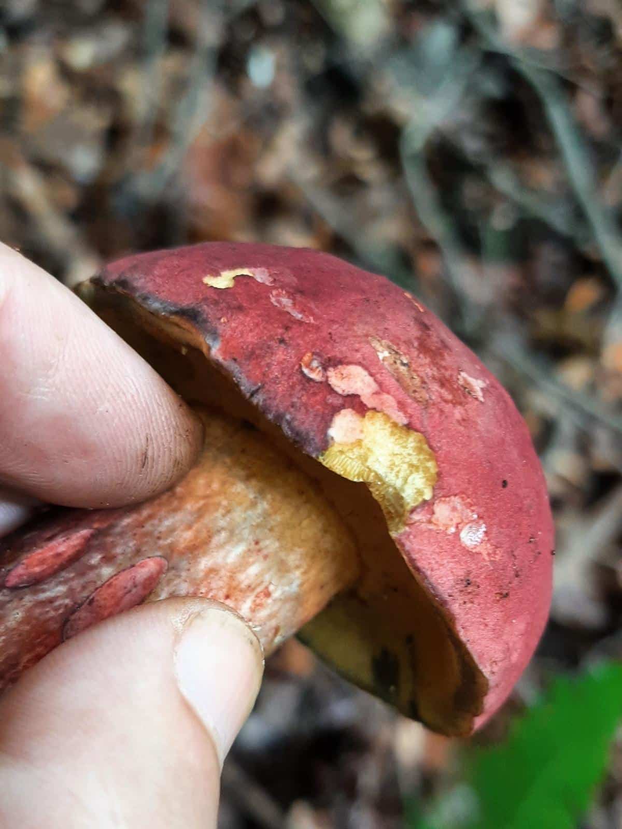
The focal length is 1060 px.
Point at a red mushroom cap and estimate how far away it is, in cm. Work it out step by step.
Pixel: (381, 442)
Edges: (232, 243), (521, 671)
Apparent span = √((521 − 232)² + (671 − 243)²) = 516 px
Actual span ≈ 4.4 cm
Depth = focal length × actual span / apparent span = 1060 × 4.4 / 516 = 9.0 cm
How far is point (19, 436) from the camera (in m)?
0.101
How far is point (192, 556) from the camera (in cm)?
9.9
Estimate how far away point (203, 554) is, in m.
0.099
